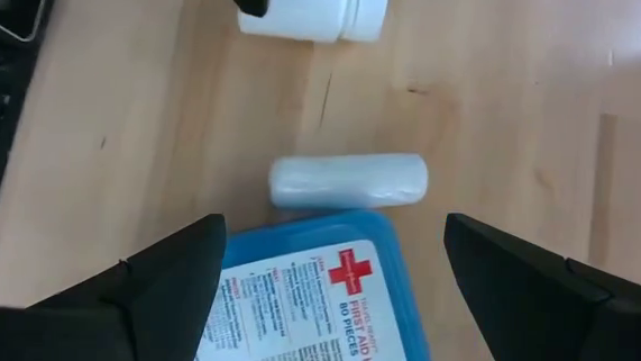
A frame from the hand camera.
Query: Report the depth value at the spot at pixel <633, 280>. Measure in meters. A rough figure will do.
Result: 0.22 m
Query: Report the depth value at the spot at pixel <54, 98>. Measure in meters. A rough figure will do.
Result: 0.18 m
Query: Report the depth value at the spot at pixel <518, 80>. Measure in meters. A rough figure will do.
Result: 0.22 m
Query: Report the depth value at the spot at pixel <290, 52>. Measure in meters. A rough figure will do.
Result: 0.20 m
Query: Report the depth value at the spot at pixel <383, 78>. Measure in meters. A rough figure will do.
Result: 0.20 m
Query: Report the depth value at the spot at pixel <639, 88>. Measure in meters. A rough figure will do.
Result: 0.23 m
